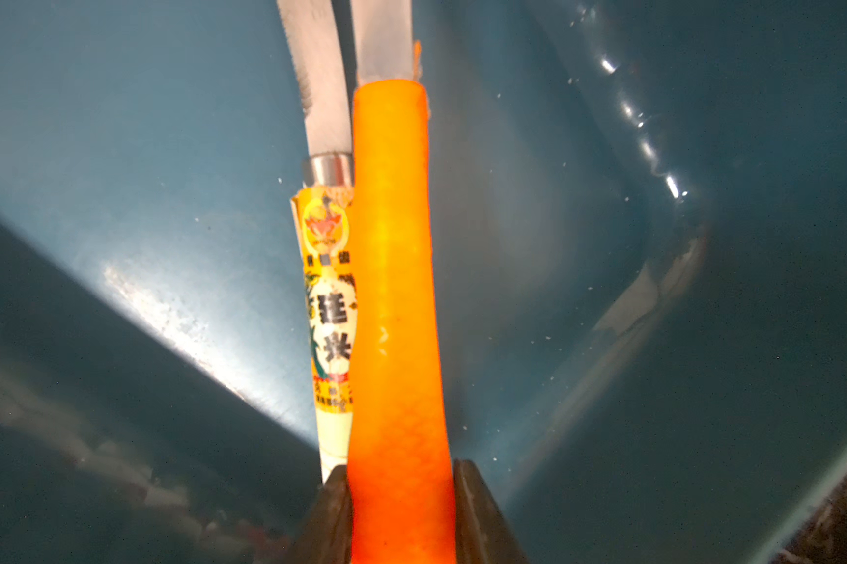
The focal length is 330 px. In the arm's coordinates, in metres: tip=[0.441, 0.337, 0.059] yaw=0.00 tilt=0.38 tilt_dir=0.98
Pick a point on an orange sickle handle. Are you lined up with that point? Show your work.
Orange sickle handle: pixel (400, 455)
Going straight down, the gripper lands at: (405, 481)
Error right in the picture ~ -0.005 m
Error up in the picture ~ 0.017 m
Picture right, in the arm's axes = (cos(yaw), sin(yaw)) = (cos(0.00), sin(0.00)) = (1.000, 0.000)
Picture up, in the arm's axes = (-sin(yaw), cos(yaw)) = (0.000, 1.000)
Move = error right * picture right + error up * picture up = -0.005 * (1.000, 0.000) + 0.017 * (0.000, 1.000) = (-0.005, 0.017) m
Target = tip + move = (0.441, 0.337) + (-0.005, 0.017) = (0.436, 0.354) m
Length of the move = sqrt((-0.005)**2 + 0.017**2) = 0.018 m
Lined up (within 0.02 m)? 0.018 < 0.02, so yes
